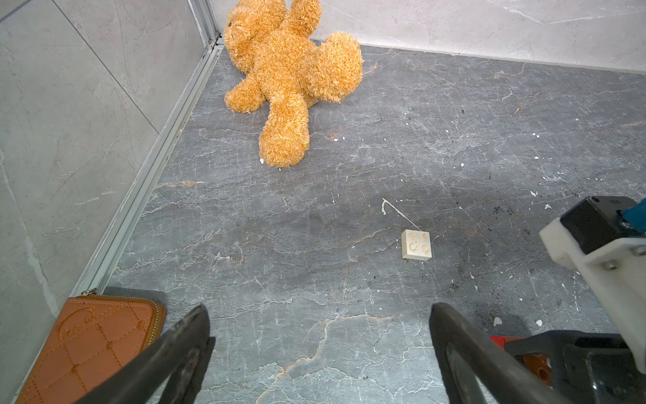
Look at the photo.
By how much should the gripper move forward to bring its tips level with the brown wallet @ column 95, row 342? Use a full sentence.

The remaining forward travel before the fingers are even with the brown wallet @ column 95, row 342 is 76 mm.

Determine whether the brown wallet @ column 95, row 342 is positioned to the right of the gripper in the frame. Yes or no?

no

